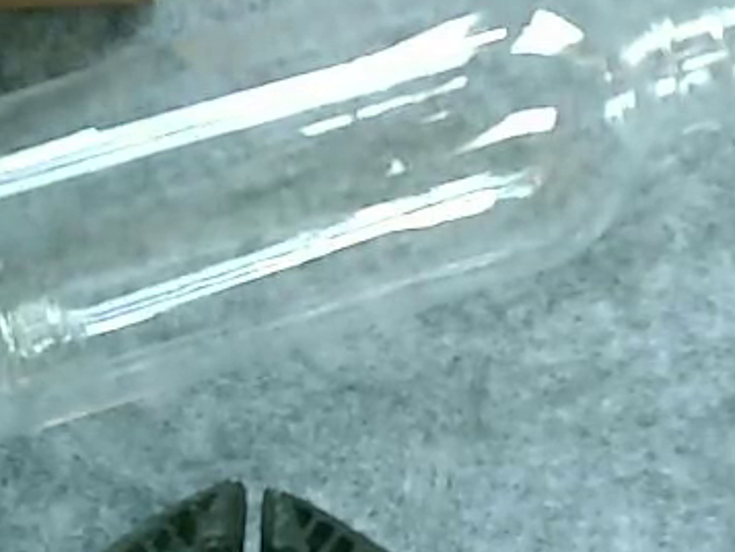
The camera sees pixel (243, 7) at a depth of 14.9 cm.
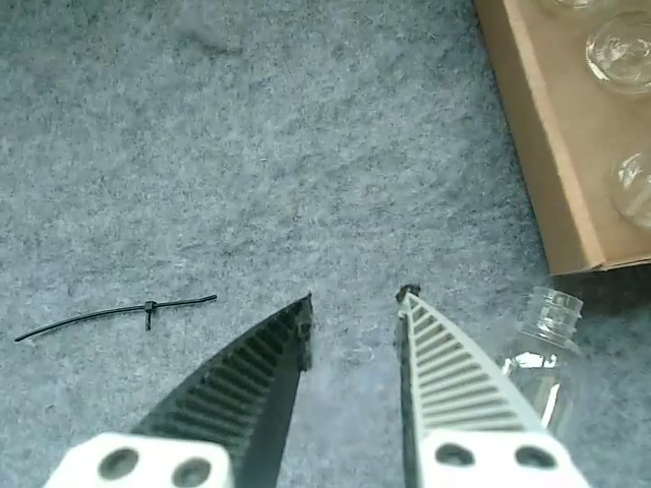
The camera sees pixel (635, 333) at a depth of 18.9 cm.
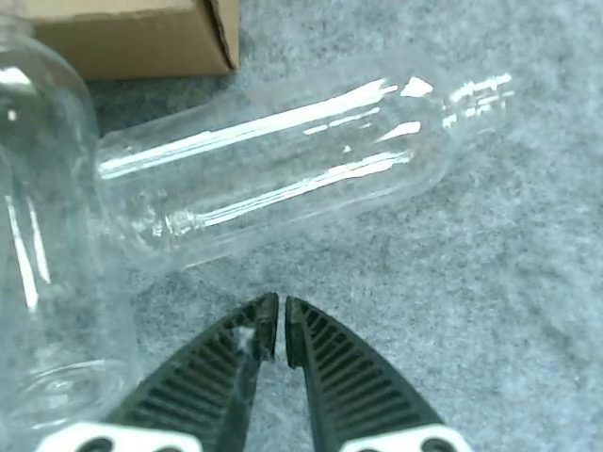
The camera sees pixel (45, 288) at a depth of 14.0 cm.
